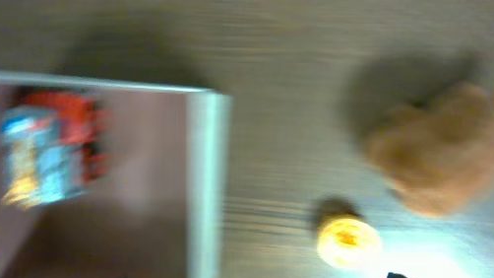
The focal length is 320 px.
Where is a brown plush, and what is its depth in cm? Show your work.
Position in the image: (445, 148)
Edges: (393, 187), (493, 106)
Size in the image = √((493 − 393)² + (187 − 106)²) = 129 px
Real size ≈ 10.5 cm
Depth = focal length × real size ÷ size in the image = 320 × 10.5 ÷ 129 = 26.0 cm
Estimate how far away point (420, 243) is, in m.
0.33
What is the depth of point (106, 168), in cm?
33.8
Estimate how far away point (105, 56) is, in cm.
31.8
